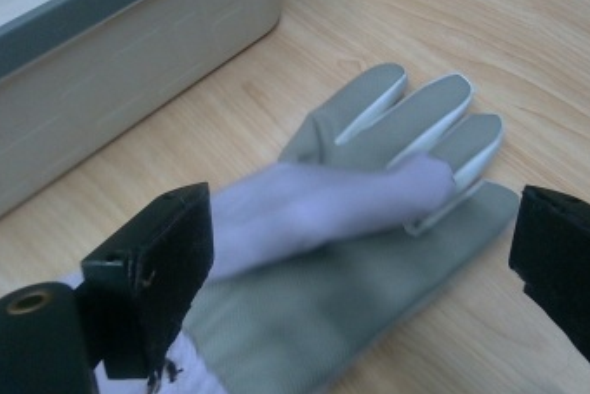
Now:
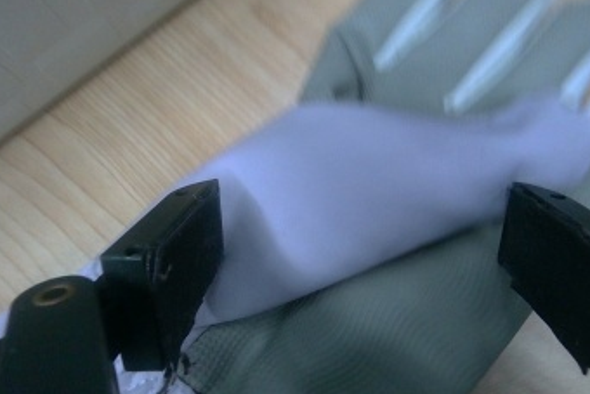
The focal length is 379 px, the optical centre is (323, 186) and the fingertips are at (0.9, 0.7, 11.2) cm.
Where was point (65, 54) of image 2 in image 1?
[115, 116]
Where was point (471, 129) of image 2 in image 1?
[384, 176]
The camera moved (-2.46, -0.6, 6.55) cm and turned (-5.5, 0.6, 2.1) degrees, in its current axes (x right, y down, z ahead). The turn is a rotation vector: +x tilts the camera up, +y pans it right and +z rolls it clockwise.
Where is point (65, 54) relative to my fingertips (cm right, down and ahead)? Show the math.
Match in image 1: (115, 116)
Lens distortion: small
Corrected for the turn = (115, 116) rotated by (5.5, -0.6, -2.1) degrees = (102, 85)
Shift in x = 102 - 65 = 37 px
Pixels from centre = 102 - 323 = -221 px
Depth = (focal length * move right - pixels from centre * move ahead) / shift = (379 * (-2.46) - (-221) * 6.55) / 37 = (-932.34 - (-1447.55)) / 37 = 515.21 / 37 = 13.9 cm
Right of the camera ~ -9.6 cm
Down from the camera ~ -5.0 cm
From the fingertips = (right, down, depth) - fingertips = (-9.6, -5.0, 13.9) - (0.9, 0.7, 11.2) = (-10.5, -5.7, 2.7) cm
Between the fingers? no
